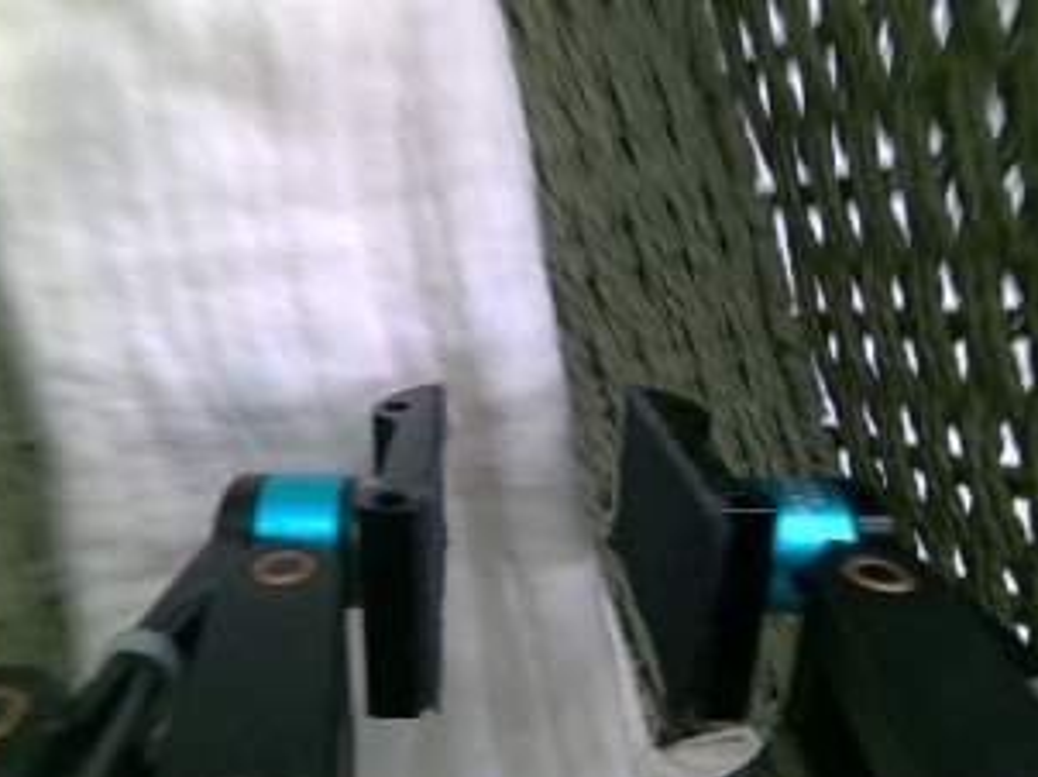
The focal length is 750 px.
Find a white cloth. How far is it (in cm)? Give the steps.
Pixel: (256, 173)
Endpoints: (52, 451), (557, 365)
Span in pixels = sqrt((557 - 52)**2 + (451 - 365)**2) = 512 px
Actual span ~ 8.9 cm
Distance from the camera = focal length * actual span / span in pixels = 750 * 8.9 / 512 = 13.0 cm
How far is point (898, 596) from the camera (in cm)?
6.7
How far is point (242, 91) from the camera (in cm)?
12.8
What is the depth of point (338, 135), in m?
0.13
